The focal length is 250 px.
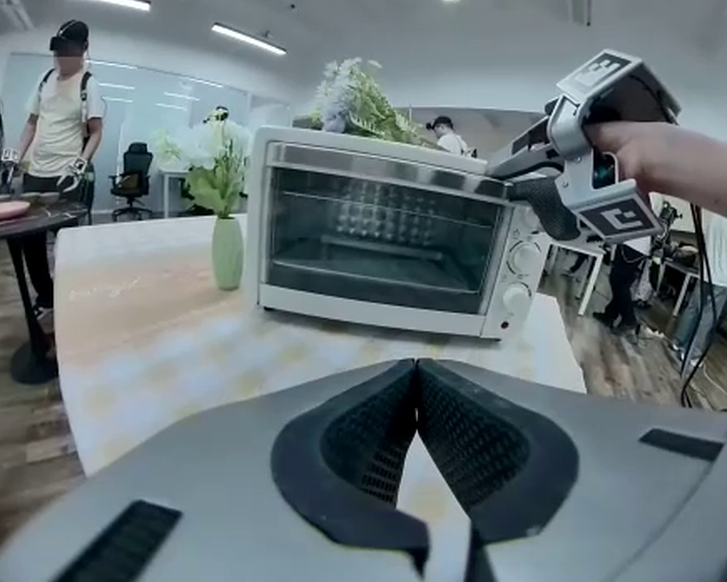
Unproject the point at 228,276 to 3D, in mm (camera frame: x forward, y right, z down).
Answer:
(453, -248, -19)

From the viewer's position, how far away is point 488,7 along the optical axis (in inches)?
72.84

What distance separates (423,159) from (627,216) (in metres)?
0.227

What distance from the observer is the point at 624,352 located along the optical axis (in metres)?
1.696

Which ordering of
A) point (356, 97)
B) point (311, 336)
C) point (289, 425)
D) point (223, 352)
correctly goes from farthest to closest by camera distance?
point (311, 336)
point (223, 352)
point (356, 97)
point (289, 425)

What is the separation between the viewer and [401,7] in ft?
7.975

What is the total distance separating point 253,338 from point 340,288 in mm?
145

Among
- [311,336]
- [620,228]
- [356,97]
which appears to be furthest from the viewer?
[311,336]

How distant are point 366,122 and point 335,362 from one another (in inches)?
12.56

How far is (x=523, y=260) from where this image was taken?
30.4 centimetres

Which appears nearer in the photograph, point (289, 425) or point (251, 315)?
point (289, 425)

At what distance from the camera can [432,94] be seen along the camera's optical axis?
9.770 feet

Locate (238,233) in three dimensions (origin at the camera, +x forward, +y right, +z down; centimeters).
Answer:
(42.8, -22.3, -9.4)

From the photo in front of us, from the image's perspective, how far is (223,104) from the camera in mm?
3780

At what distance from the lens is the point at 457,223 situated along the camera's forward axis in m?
0.317

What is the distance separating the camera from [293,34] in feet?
11.184

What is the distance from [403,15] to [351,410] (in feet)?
16.596

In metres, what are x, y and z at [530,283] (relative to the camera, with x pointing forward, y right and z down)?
(0.322, 0.243, -0.003)

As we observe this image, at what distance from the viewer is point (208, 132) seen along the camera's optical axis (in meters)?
0.301

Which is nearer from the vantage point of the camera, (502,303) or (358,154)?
(358,154)

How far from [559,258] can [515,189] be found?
15.939ft

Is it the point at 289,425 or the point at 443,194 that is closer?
the point at 289,425

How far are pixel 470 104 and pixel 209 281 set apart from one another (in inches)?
150.67
